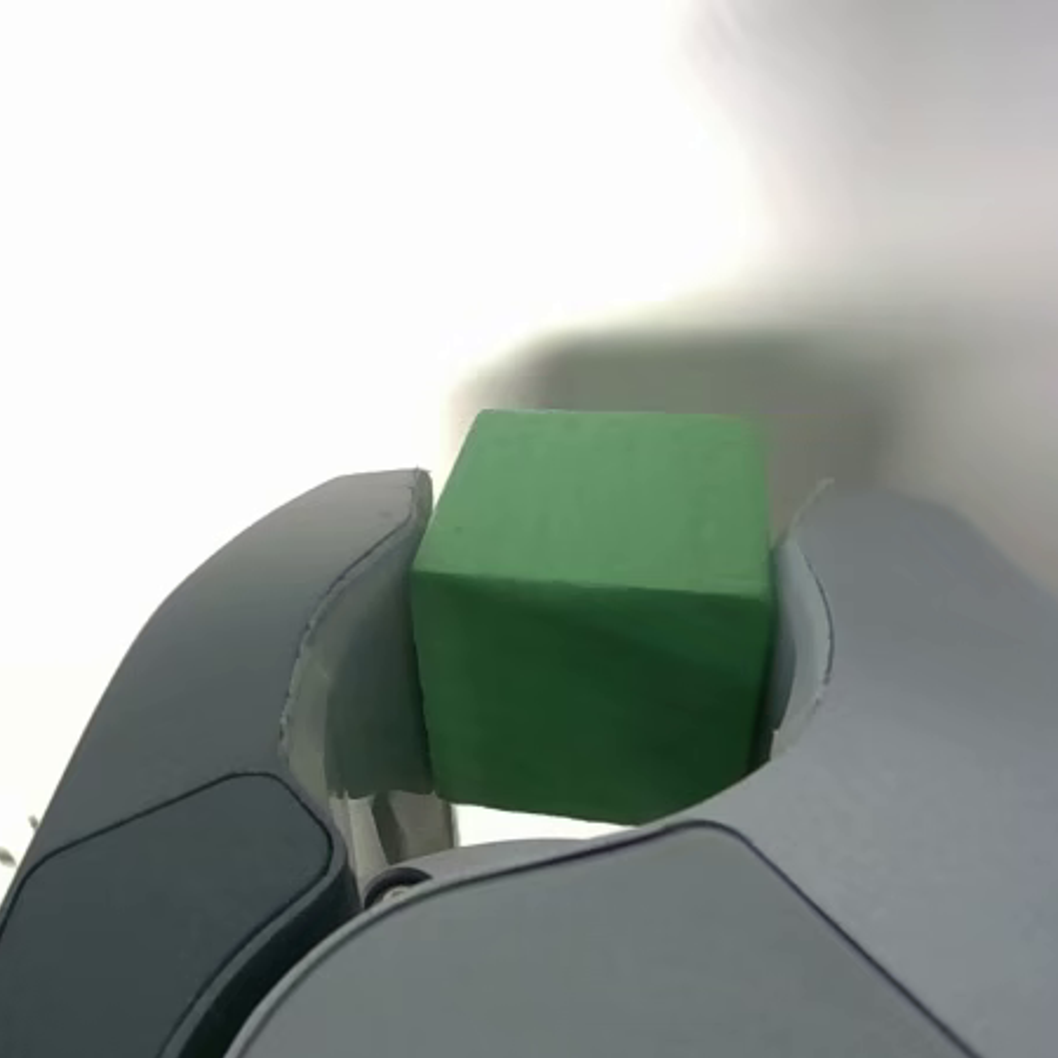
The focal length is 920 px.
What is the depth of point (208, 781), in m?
0.075
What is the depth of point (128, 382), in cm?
19.8
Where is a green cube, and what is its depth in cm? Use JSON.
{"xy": [593, 605], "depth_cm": 9.9}
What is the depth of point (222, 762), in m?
0.076
